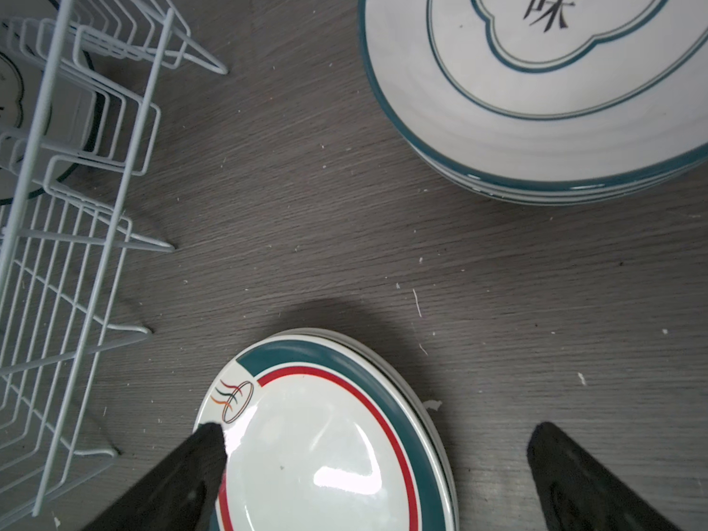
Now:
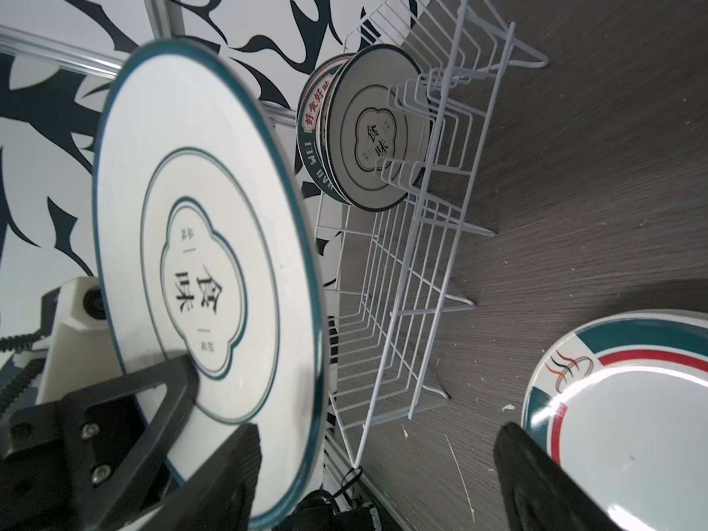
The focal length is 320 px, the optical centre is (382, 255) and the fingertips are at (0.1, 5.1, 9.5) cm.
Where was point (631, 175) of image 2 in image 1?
[289, 203]
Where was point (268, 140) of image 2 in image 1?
out of view
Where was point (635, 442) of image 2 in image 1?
[282, 453]
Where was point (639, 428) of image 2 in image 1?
[289, 439]
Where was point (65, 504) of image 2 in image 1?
out of view
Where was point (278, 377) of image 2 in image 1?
out of view
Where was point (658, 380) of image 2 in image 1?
[300, 393]
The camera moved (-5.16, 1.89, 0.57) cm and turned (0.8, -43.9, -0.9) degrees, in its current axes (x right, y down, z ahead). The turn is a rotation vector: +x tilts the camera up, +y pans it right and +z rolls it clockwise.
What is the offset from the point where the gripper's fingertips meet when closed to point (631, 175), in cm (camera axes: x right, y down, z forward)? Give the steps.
In image 1: (289, 203)
Lens distortion: small
With the camera's turn undone = (289, 203) rotated by (-0.8, 43.9, 0.9) degrees = (551, 204)
Parallax in x = 551 − 631 = -80 px
Pixels from centre = 551 − 382 = 169 px
Depth = (focal length × move right − pixels from centre × move ahead) ÷ parallax = (320 × (-5.16) − 169 × 0.57) ÷ (-80) = (-1651.2 − 96.33) ÷ (-80) = -1747.53 ÷ (-80) = 21.8 cm
Right of the camera ≈ 17.0 cm
Down from the camera ≈ -5.2 cm
Offset = (right, down, depth) − fingertips = (17.0, -5.2, 21.8) − (0.1, 5.1, 9.5) = (16.9, -10.3, 12.3) cm
If I closed now, would that point be between the fingertips? no
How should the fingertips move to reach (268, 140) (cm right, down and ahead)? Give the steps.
In image 1: out of view, so can't triangulate
Depth ≈ 9.2 cm
Right of the camera ≈ -3.3 cm
Down from the camera ≈ -3.1 cm
Offset = (right, down, depth) − fingertips = (-3.3, -3.1, 9.2) − (0.1, 5.1, 9.5) = (-3.4, -8.2, -0.3) cm
If I closed now, would that point be between the fingertips? no
